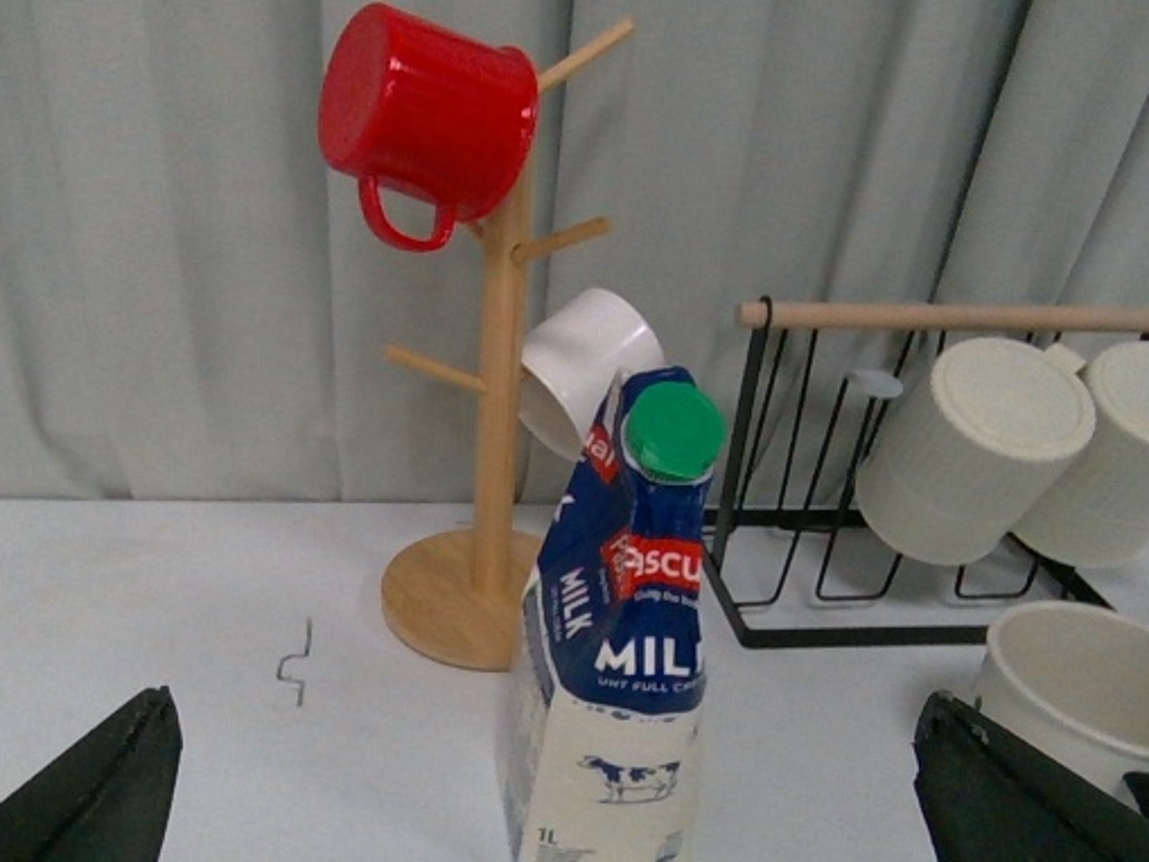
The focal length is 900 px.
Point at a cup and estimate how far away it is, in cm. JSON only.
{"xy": [427, 109], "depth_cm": 34.2}
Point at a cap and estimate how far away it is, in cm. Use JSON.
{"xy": [678, 425], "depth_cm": 27.9}
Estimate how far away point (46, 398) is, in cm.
57.0
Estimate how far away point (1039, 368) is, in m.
0.436
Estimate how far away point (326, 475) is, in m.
0.607
